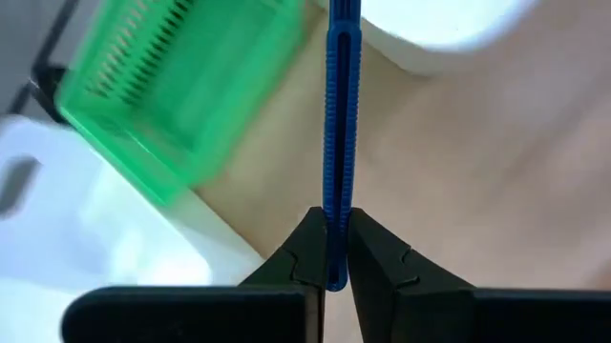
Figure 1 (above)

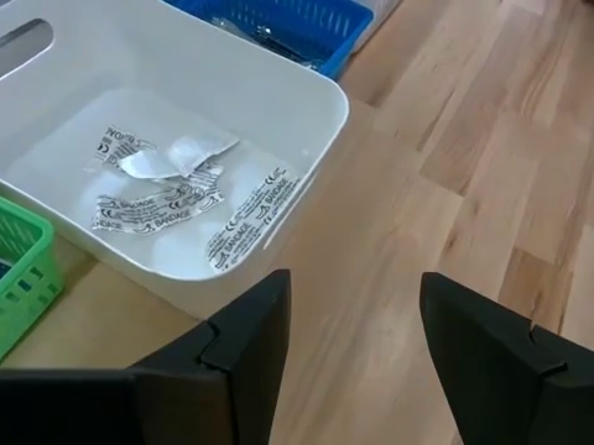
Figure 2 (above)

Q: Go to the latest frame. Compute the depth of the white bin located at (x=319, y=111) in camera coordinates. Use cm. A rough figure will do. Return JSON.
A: {"result_cm": 23}
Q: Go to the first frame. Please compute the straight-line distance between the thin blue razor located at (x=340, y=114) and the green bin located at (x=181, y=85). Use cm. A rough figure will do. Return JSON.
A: {"result_cm": 19}
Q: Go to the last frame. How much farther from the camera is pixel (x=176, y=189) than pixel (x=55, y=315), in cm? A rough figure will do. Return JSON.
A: {"result_cm": 4}
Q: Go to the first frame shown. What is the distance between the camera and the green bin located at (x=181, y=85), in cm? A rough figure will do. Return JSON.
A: {"result_cm": 24}
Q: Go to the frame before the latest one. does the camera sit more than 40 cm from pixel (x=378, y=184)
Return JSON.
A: {"result": false}
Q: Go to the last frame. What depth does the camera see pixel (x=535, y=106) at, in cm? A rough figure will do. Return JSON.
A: {"result_cm": 35}
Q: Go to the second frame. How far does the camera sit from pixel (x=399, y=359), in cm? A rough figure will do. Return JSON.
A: {"result_cm": 23}
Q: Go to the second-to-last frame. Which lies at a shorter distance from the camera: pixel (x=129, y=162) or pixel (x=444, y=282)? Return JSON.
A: {"result": "pixel (x=444, y=282)"}
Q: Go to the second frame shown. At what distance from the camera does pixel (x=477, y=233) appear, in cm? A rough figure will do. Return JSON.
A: {"result_cm": 27}
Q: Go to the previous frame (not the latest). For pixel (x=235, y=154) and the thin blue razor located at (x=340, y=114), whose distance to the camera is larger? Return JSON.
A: {"result": "pixel (x=235, y=154)"}
